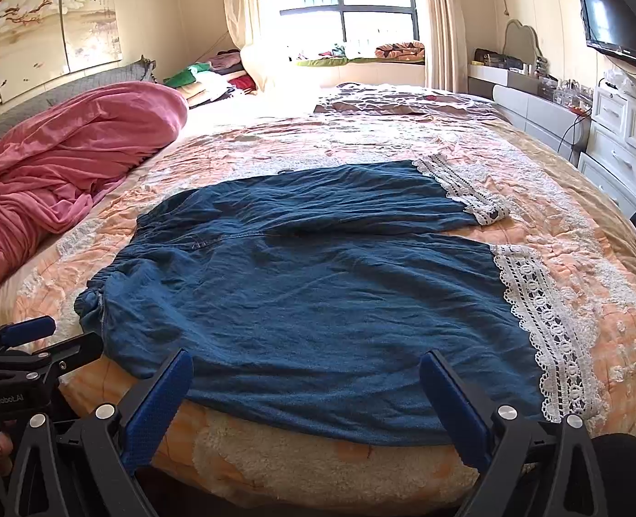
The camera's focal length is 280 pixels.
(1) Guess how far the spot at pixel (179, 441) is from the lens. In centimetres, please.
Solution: It's 16.0 cm away.
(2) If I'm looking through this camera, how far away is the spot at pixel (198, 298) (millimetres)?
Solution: It's about 243 mm away.
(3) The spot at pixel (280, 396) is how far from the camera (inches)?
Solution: I'd say 6.5 in.
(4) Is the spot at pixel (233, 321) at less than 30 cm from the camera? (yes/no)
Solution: Yes
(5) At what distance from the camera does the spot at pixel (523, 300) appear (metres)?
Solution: 0.205 m, roughly.
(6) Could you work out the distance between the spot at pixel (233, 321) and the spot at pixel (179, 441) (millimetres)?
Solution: Straight line: 110 mm.
